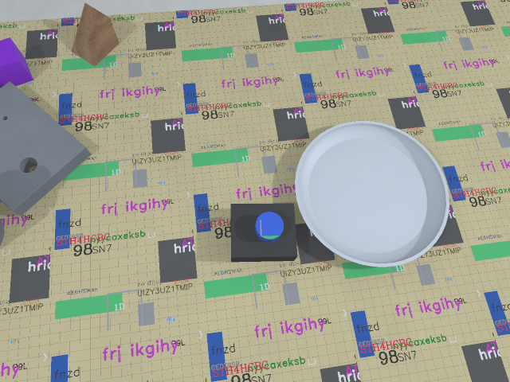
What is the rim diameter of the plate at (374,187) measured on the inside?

around 18.6 centimeters

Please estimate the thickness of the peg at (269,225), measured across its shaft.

around 3.2 centimeters

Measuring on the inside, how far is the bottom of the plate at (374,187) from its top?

around 1.4 centimeters

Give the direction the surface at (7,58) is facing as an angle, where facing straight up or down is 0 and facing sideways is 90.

around 0°

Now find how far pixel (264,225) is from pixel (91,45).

around 35.1 centimeters

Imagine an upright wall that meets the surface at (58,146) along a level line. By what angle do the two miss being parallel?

around 90°

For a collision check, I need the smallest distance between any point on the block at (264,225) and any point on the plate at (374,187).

around 0.6 centimeters

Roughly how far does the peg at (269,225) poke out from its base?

around 1.6 centimeters

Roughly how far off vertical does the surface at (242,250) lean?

around 90°

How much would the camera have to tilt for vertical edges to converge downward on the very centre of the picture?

around 21°

